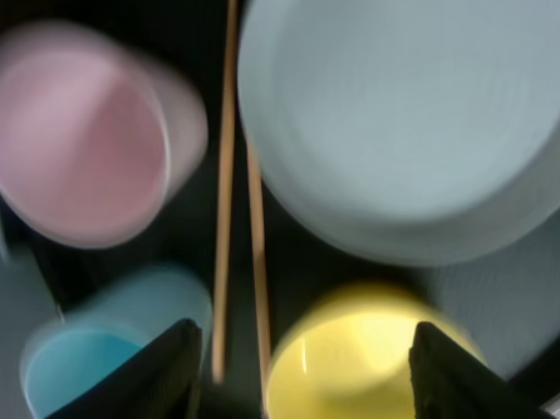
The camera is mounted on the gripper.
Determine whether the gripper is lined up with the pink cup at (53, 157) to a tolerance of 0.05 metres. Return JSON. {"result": false}
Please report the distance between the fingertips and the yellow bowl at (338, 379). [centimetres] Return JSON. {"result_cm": 19.5}
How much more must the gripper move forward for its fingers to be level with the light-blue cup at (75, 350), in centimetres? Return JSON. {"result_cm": 7.6}
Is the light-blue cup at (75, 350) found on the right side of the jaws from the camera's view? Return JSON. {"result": false}
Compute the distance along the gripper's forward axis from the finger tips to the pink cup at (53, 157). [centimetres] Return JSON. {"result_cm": 9.4}
